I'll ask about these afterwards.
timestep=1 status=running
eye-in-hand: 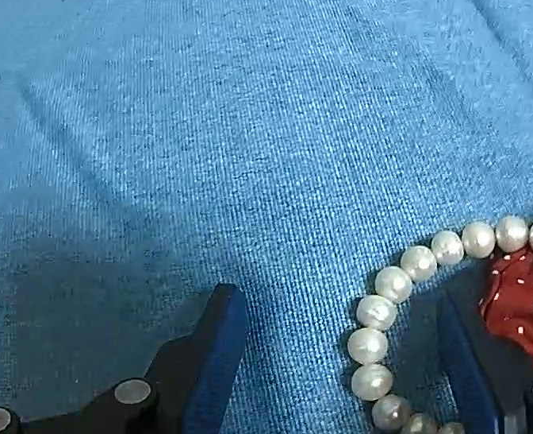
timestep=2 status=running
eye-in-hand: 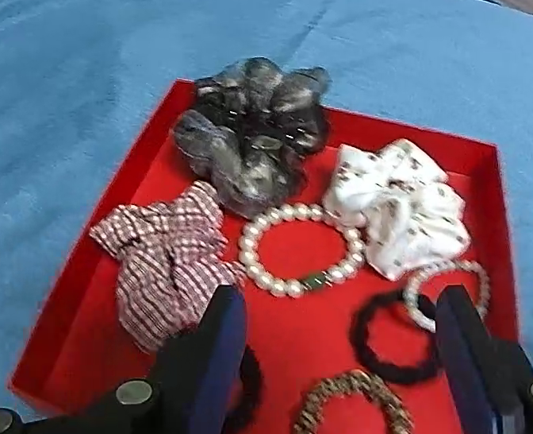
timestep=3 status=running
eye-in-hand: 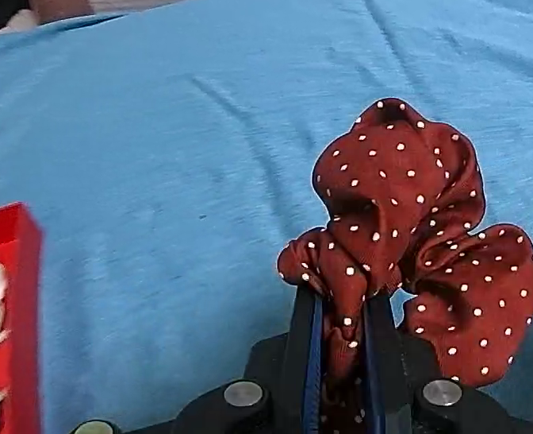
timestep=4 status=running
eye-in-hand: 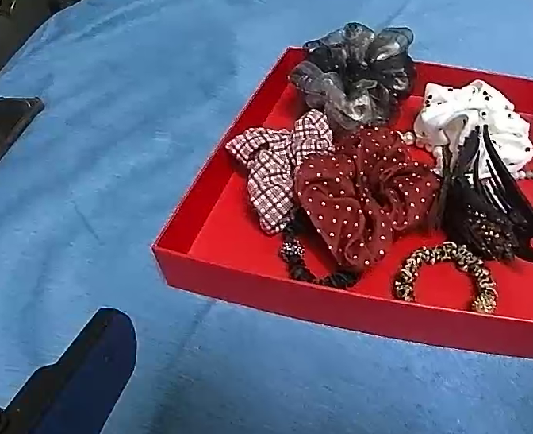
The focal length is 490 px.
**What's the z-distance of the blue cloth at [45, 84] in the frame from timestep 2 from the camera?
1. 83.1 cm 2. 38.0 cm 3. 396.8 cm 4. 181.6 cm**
2.

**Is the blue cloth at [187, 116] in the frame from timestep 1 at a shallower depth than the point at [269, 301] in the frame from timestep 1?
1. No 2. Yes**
1.

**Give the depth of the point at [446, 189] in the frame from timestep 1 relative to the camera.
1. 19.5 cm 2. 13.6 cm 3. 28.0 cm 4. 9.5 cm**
2.

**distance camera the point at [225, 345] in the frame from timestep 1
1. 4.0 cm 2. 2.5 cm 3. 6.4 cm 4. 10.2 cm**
4.

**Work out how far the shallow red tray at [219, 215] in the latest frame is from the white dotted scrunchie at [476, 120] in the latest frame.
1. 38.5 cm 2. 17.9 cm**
2.

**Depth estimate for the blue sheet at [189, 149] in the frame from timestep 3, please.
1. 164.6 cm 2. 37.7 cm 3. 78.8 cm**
2.

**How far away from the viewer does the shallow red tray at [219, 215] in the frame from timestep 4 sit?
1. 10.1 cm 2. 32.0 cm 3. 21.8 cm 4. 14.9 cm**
2.

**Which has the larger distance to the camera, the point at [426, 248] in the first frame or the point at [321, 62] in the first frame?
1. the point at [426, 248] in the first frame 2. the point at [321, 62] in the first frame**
2.

